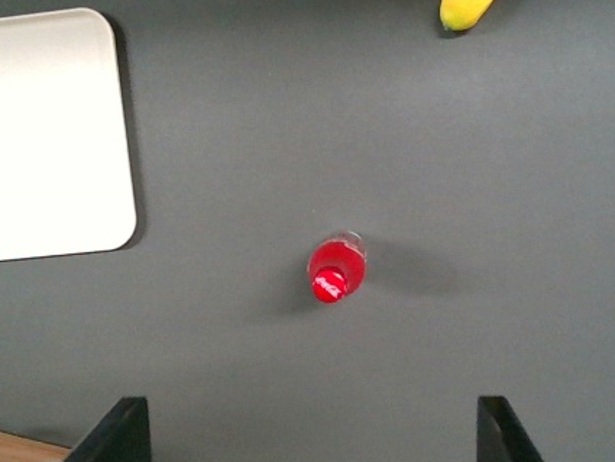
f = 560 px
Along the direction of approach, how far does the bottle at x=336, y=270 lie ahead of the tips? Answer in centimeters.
Still 30.7 centimeters.
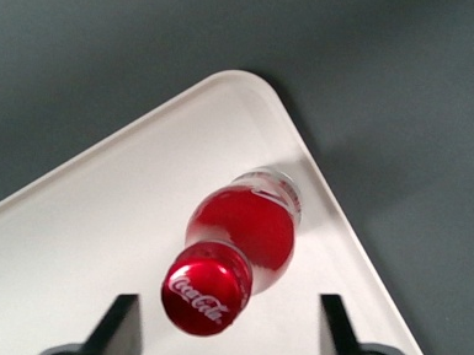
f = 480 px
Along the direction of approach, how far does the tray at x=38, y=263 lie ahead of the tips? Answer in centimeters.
Still 18.5 centimeters.
